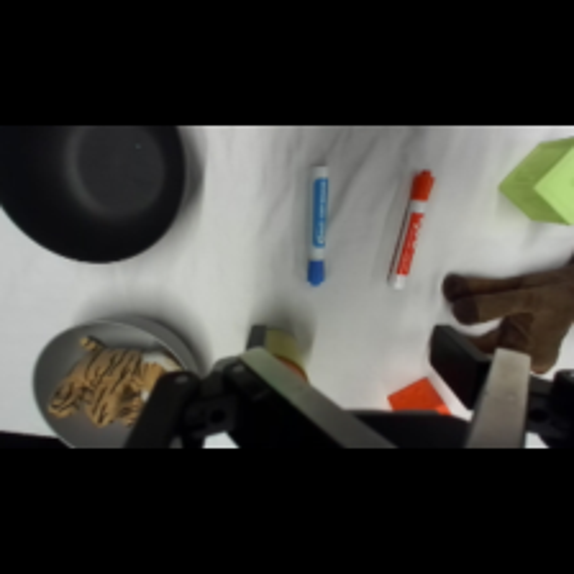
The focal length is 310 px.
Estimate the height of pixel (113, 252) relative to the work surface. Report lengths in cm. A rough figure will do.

5

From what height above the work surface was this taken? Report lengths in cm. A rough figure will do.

33

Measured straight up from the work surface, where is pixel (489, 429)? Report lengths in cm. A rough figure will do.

27

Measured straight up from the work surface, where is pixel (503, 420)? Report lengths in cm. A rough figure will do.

27

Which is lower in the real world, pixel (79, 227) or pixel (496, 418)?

pixel (79, 227)

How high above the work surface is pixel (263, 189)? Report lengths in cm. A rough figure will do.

0

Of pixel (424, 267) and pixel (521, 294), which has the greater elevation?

pixel (521, 294)

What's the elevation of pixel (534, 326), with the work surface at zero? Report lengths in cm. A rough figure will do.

5

